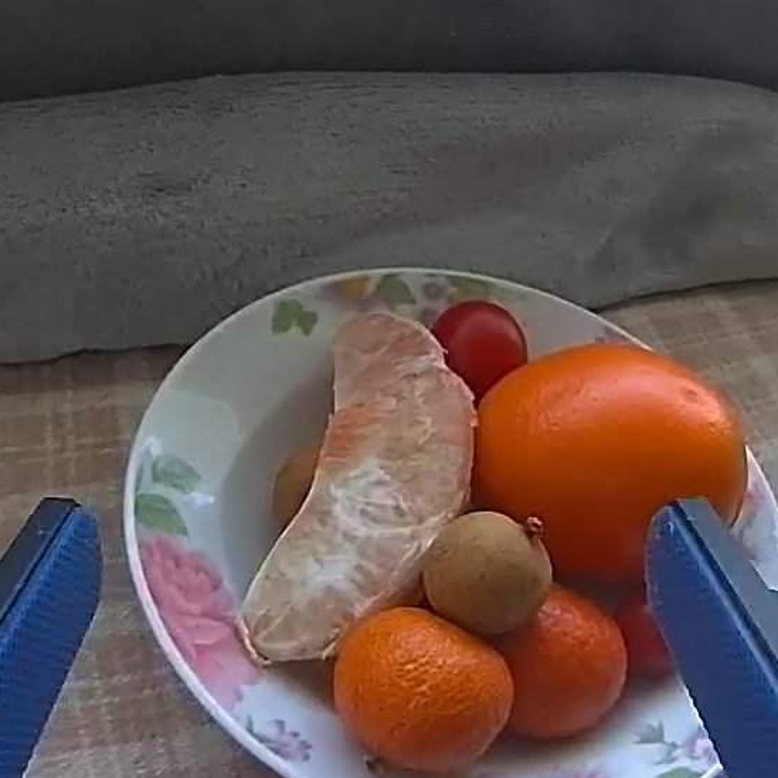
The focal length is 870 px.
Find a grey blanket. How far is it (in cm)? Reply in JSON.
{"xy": [104, 227], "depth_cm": 23.7}
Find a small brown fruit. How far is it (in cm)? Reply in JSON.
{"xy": [481, 566], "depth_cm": 16.9}
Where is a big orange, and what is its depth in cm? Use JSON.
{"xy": [591, 438], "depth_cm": 20.2}
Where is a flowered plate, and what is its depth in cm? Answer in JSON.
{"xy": [237, 407], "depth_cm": 23.6}
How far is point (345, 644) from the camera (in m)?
0.17
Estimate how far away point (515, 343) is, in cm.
25.0
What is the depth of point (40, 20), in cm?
23.9
